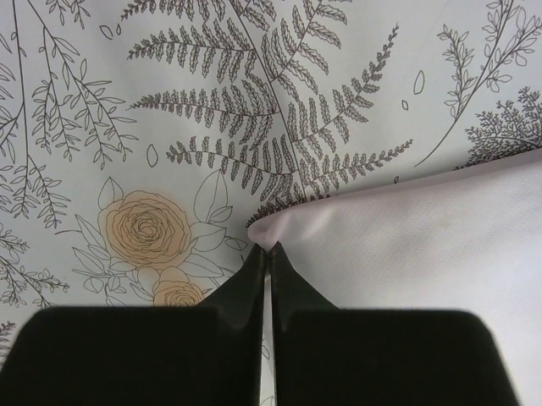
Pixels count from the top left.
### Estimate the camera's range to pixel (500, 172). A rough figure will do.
14cm

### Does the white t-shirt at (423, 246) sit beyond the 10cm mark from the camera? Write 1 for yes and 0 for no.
1

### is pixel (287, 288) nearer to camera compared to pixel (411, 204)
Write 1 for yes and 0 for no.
1

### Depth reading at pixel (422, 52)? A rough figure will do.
12cm

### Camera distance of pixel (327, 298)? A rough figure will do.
16cm

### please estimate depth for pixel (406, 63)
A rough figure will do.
12cm

